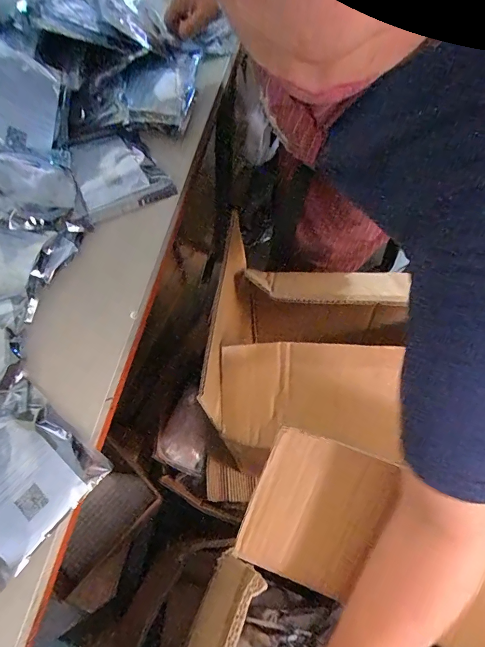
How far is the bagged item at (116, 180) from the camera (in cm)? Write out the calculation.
Opposite edges: (80, 214), (172, 180)
Actual span ≈ 13.1 cm
Apparent span = √((172 − 80)² + (214 − 180)²) = 98 px
Focal length ≈ 370 px
Depth = focal length × actual span ÷ apparent span = 370 × 13.1 ÷ 98 = 49.5 cm
